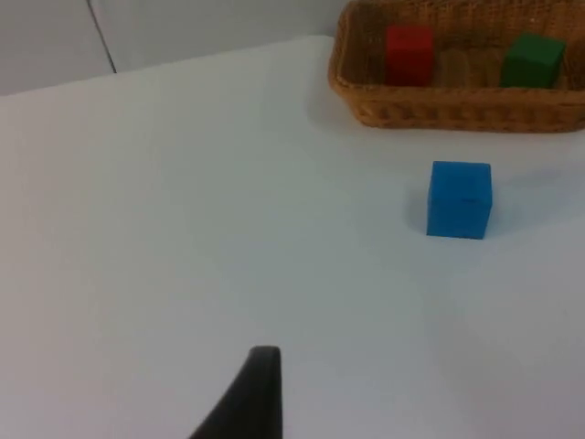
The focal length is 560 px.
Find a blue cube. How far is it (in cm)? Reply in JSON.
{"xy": [460, 192], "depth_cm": 47.1}
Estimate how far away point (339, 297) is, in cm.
47.0
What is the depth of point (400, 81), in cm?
62.8
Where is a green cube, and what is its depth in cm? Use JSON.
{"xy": [533, 59], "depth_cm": 56.6}
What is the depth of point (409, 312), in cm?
45.6
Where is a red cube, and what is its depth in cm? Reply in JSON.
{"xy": [409, 43], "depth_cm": 60.3}
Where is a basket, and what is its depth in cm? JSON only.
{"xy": [476, 31], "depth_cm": 66.6}
